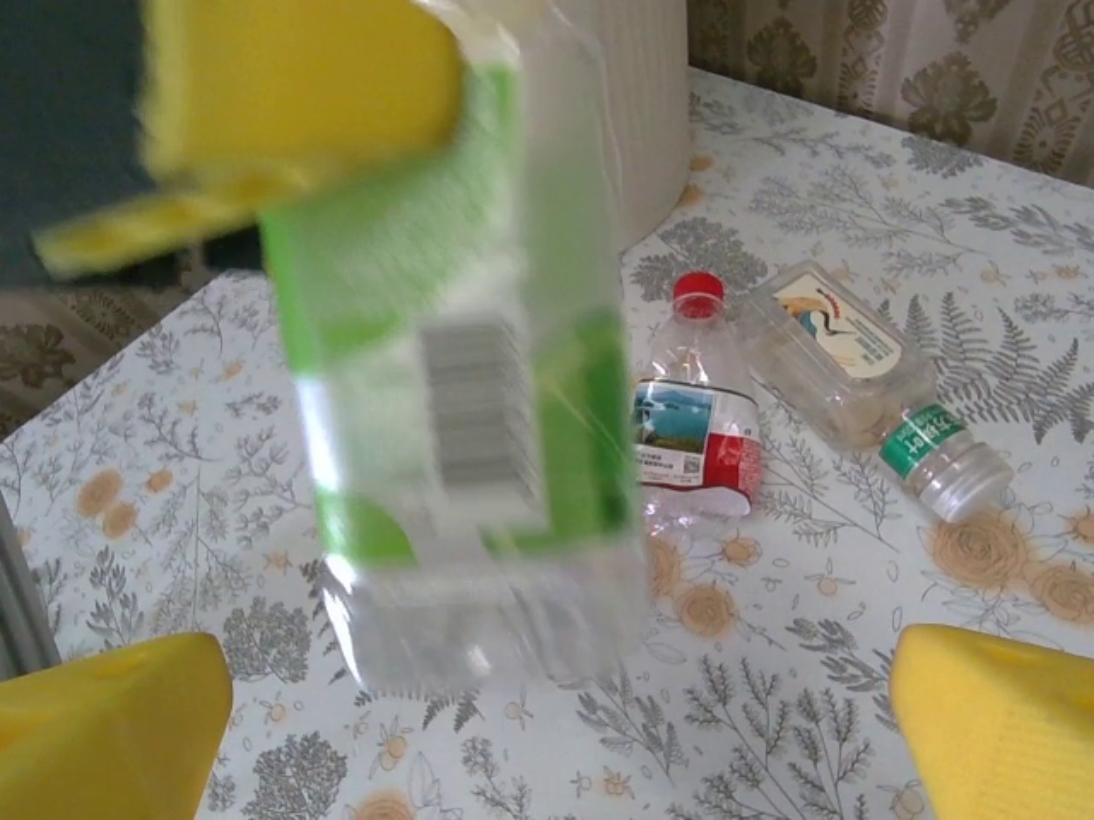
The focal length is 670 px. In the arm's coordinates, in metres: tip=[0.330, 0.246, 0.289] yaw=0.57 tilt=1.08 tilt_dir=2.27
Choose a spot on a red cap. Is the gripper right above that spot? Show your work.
Red cap: pixel (698, 287)
Going straight down, the gripper lands at: (587, 694)
Error right in the image: about 0.043 m
Error up in the image: about 0.280 m
Image right, in the arm's axes = (cos(yaw), sin(yaw)) = (cos(0.57), sin(0.57)) = (0.842, 0.540)
Image up, in the arm's axes = (-sin(yaw), cos(yaw)) = (-0.540, 0.842)
Move = error right * image right + error up * image up = 0.043 * (0.842, 0.540) + 0.280 * (-0.540, 0.842) = (-0.115, 0.259) m
Goal = tip + move = (0.330, 0.246) + (-0.115, 0.259) = (0.215, 0.505) m
Distance to move = sqrt((-0.115)^2 + 0.259^2) = 0.283 m
Lined up (within 0.02 m)? 0.283 >= 0.02, so no
